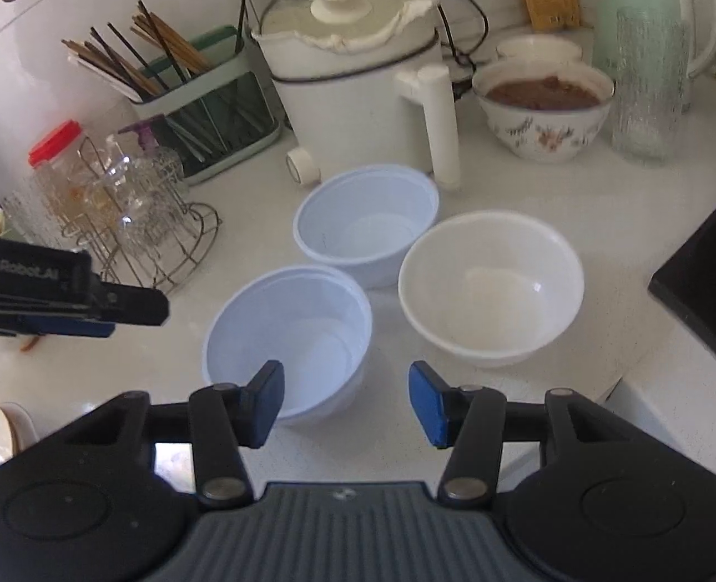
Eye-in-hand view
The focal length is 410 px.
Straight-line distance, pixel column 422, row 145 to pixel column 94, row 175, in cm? 34.7
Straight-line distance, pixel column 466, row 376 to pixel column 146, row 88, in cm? 47.0
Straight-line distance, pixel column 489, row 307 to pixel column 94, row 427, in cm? 26.1
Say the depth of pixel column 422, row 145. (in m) 0.368
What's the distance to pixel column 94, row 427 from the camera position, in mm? 69
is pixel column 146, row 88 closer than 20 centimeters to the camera No
